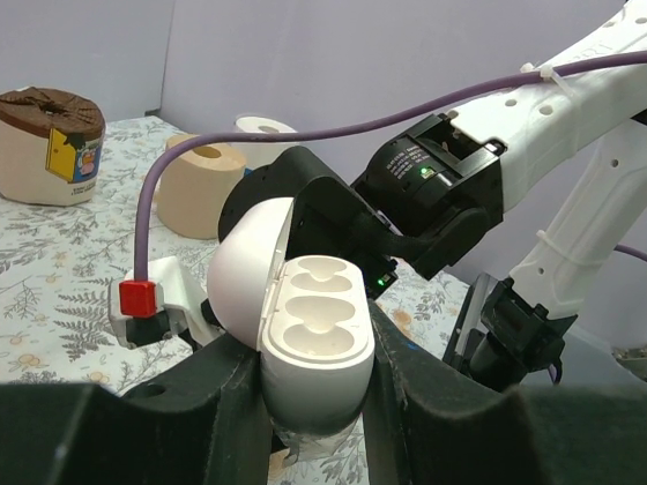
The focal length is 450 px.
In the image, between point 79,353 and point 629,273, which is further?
point 629,273

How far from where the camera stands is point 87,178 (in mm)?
579

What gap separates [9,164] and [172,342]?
0.991ft

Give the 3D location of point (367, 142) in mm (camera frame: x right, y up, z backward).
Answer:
(79, 177, -808)

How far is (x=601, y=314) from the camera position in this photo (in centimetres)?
74.5

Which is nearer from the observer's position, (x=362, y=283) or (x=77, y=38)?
(x=362, y=283)

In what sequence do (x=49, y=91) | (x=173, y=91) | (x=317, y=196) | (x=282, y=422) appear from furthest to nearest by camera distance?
1. (x=173, y=91)
2. (x=49, y=91)
3. (x=317, y=196)
4. (x=282, y=422)

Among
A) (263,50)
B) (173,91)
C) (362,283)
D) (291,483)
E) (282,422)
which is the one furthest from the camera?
(173,91)

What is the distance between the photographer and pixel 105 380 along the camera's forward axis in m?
0.393

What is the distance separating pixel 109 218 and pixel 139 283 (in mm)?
397

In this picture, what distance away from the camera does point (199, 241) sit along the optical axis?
615 millimetres

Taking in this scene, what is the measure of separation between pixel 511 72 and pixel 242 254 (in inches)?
27.69

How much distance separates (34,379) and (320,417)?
1.247ft

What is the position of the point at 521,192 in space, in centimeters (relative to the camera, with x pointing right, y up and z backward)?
(12.8, 3.2, -29.2)

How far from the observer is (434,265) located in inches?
10.89

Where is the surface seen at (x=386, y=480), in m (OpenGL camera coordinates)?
(0.011, -0.042, -0.078)

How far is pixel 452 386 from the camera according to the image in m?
0.076

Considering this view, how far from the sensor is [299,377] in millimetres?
86

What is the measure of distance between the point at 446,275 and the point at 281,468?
48.6cm

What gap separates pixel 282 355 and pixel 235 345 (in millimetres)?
15

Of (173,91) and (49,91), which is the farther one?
(173,91)

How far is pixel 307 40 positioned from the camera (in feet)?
2.605

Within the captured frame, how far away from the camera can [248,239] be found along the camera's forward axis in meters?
0.101
